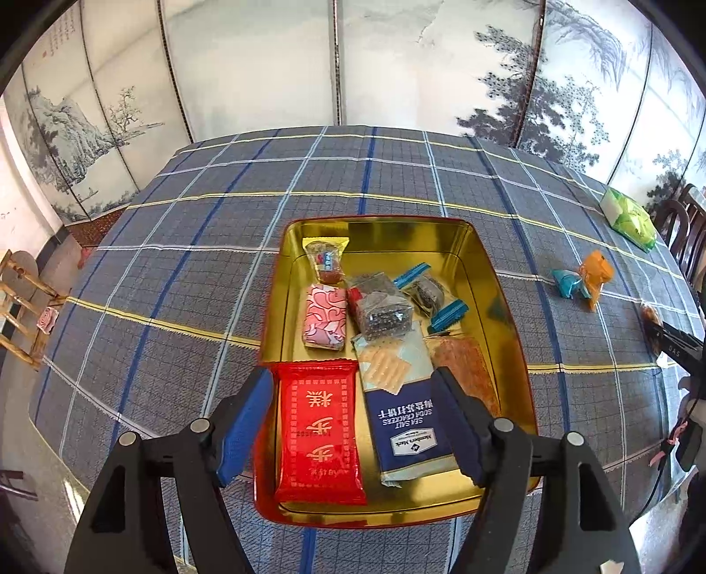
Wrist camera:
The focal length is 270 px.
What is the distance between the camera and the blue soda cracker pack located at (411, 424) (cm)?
16.8 cm
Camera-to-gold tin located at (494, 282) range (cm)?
19.7 cm
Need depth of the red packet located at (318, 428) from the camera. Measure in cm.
17.1 cm
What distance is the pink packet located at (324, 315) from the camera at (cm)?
20.5 cm
